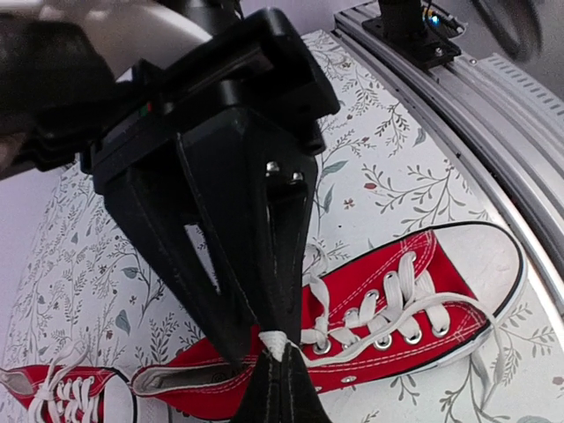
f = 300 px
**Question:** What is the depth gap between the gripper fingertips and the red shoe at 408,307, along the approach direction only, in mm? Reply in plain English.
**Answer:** Close to 41mm.

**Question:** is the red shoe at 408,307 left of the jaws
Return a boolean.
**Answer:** False

